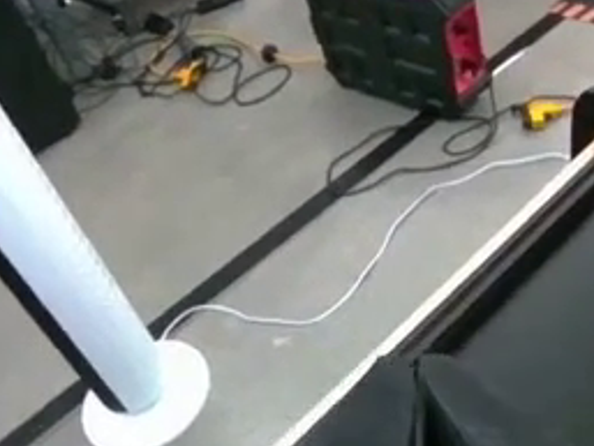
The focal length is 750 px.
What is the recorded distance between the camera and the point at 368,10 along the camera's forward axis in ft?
6.968

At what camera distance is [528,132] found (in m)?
2.028

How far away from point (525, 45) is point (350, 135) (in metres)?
0.654

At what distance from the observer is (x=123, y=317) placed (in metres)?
1.552

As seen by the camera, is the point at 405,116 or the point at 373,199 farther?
the point at 405,116

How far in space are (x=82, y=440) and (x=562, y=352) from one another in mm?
1421

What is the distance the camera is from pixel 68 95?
8.983 feet

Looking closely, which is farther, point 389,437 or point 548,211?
point 548,211

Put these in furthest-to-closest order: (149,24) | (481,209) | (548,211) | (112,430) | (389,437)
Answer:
(149,24), (481,209), (112,430), (548,211), (389,437)

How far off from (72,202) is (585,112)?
2.020 meters

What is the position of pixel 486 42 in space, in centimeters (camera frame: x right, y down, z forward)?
(62.1, -58.7, 242.9)

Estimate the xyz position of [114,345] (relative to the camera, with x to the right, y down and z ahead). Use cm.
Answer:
(-36.8, 25.0, 153.8)

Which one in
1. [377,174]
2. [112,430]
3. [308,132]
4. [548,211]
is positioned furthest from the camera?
[308,132]

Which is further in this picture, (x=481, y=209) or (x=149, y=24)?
(x=149, y=24)

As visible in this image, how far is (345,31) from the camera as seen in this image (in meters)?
2.259

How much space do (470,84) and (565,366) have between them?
1.703 meters

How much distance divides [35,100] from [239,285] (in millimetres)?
1191

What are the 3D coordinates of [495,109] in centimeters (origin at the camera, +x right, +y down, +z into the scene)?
(57.5, -32.6, 214.1)

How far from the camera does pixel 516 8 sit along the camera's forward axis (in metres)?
2.535

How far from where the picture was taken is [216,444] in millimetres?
1579

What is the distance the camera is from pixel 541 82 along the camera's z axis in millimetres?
2191

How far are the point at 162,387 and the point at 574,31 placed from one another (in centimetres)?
166.4

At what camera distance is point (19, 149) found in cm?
128.8
